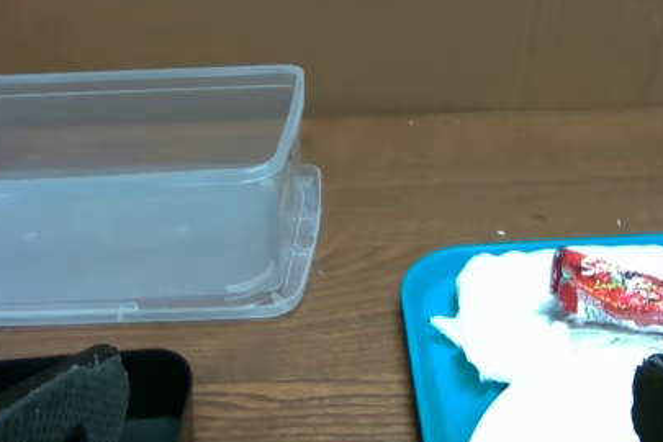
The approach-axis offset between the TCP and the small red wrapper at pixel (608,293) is 17.5 centimetres.
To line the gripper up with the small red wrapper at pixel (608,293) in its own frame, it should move 12.9 centimetres right and 11.7 centimetres down.
